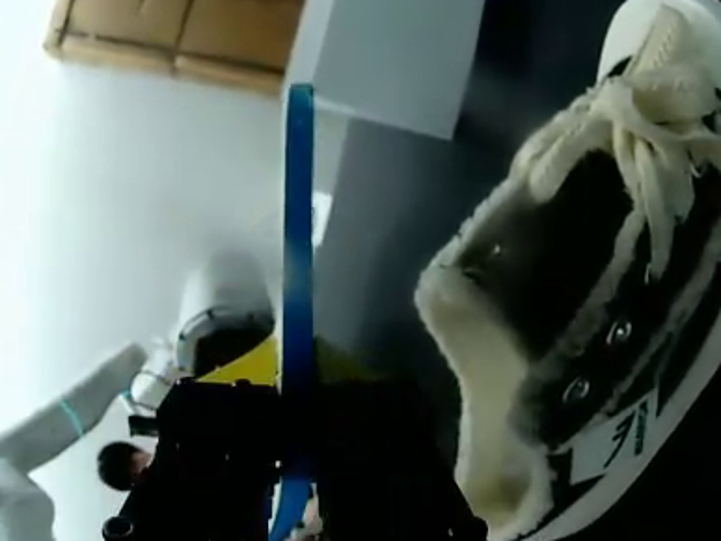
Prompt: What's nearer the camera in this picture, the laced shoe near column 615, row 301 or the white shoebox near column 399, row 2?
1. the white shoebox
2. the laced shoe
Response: 2

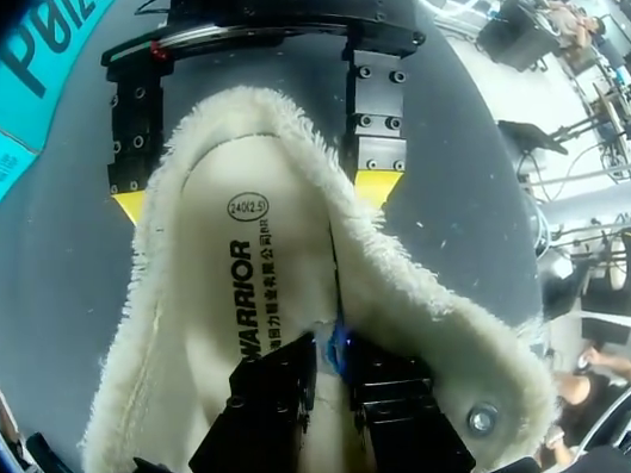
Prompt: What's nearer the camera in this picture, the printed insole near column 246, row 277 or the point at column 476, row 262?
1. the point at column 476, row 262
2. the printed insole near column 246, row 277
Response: 2

